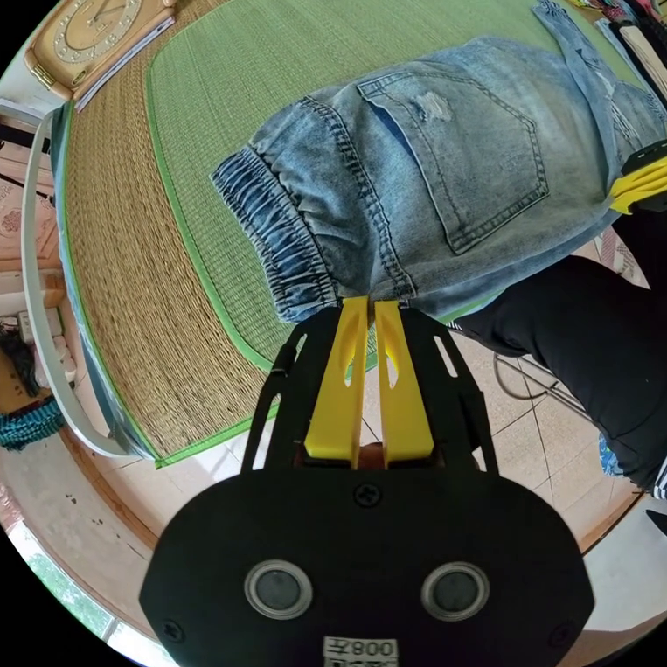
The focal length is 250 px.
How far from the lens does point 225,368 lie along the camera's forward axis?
0.295m

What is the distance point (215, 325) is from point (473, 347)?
0.905 meters

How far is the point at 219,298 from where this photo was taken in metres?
0.279

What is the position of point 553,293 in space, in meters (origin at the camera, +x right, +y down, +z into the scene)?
(0.271, -0.045, 0.222)

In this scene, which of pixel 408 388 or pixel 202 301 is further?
pixel 202 301

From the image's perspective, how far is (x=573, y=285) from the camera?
199mm

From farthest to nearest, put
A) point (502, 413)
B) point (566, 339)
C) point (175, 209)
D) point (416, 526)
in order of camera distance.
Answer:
point (502, 413) > point (175, 209) > point (566, 339) > point (416, 526)

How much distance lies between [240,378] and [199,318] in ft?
0.296

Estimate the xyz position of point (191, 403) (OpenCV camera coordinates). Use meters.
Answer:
(-0.200, 0.099, 0.311)

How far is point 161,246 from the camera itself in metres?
0.279

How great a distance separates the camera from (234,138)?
0.785 ft

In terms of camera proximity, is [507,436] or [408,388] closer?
[408,388]

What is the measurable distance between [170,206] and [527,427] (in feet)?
4.917

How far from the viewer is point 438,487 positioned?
0.049 meters

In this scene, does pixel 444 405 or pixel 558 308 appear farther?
pixel 558 308

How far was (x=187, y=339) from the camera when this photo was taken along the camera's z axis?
0.295 m

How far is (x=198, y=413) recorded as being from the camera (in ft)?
1.026

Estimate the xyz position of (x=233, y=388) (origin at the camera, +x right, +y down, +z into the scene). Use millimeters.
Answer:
(-127, 70, 299)

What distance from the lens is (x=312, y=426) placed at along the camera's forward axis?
7.1 cm

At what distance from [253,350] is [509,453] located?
1340 mm

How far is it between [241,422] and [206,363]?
8.8 centimetres

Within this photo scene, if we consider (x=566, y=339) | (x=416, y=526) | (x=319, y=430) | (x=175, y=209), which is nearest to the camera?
(x=416, y=526)

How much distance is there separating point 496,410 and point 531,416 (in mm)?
234
